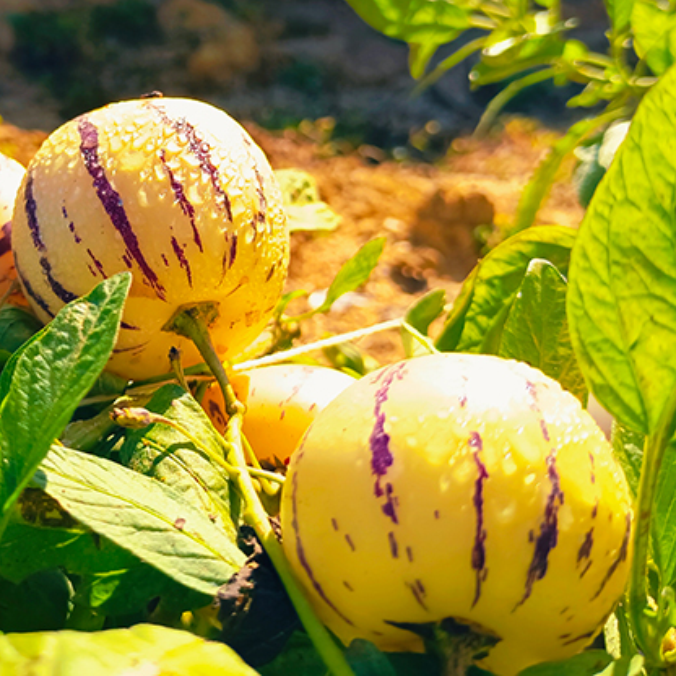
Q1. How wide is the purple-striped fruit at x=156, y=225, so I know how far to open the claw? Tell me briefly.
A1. The estimated width of the purple-striped fruit at x=156, y=225 is 0.080 m.

